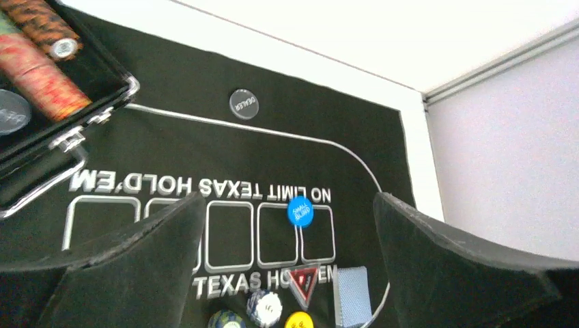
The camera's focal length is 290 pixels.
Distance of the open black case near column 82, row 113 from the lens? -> 12.9 in
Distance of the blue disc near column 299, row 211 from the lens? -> 19.5 in
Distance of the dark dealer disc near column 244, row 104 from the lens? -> 19.4 in
